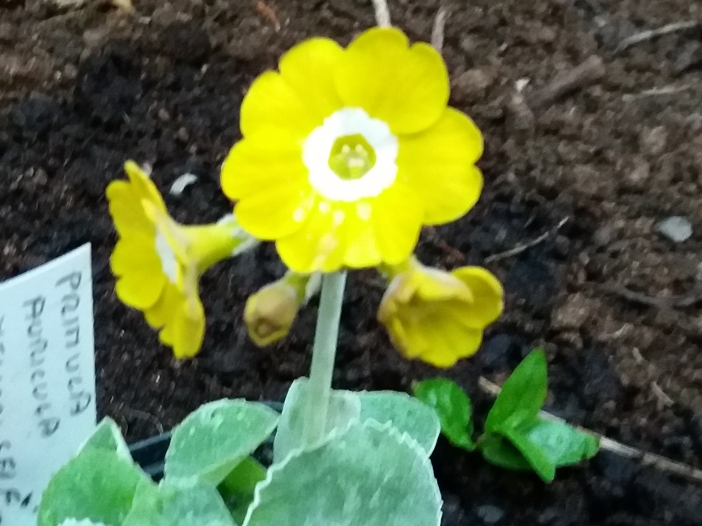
* **Euclidean distance the plant label located at (13, 394) to the green weed seedling located at (512, 422) (cm):** 9.6
* **depth at the green weed seedling located at (512, 422) (cm):** 27.9
* **sensor-to-point at (207, 158) distance (cm):** 31.7
* **straight-line distance the yellow flower located at (351, 153) to the point at (431, 176) (cm):** 1.0
* **the plant label located at (13, 394) z distance from camera (cm):** 22.9
* **the point at (552, 117) to the point at (207, 158) dist (cm):** 7.7
* **extra depth of the point at (552, 117) over the yellow flower located at (351, 153) (cm):** 14.8
